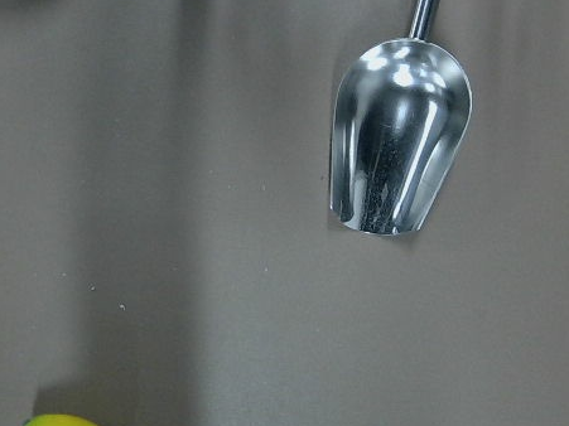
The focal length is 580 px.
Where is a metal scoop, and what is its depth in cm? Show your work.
Pixel: (403, 103)
Endpoints: (365, 53), (471, 96)
Apparent size = √((471 - 365)² + (96 - 53)²) = 114 px
True size ≈ 8.4 cm
Distance from the camera = focal length · true size / apparent size = 580 · 8.4 / 114 = 42.7 cm
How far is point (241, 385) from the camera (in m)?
0.452
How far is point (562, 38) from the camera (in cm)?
46.7
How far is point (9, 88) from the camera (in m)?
0.455
